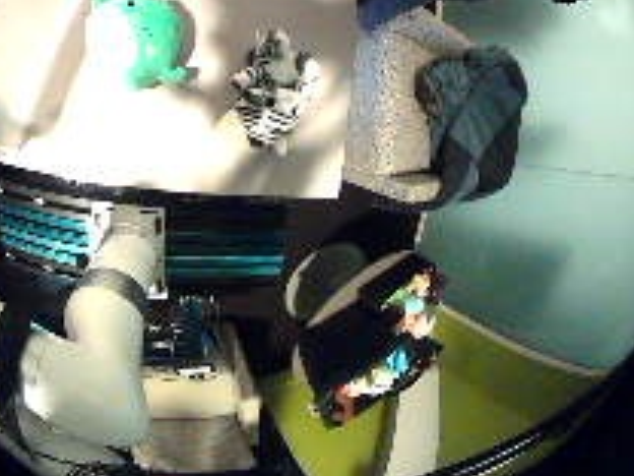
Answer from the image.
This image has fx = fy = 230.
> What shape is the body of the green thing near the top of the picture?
Its body is rounded, a bit like a ball.
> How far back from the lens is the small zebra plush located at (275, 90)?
25.3 cm
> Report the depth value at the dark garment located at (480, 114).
91.2 cm
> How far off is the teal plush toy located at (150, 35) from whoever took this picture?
13.5 cm
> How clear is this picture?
It is rather blurry and low in detail, with some overly bright patches.
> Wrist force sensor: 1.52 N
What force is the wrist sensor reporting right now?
The wrist force sensor reads 1.52 N.
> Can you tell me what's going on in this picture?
It is a view of a room with a green toy and a black-and-white striped toy on a white surface, part of a pale robot arm, a grey seat with dark fabric on it, and a dark container of colourful items.
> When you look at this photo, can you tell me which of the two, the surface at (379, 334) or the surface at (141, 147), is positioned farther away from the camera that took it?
The surface at (379, 334)
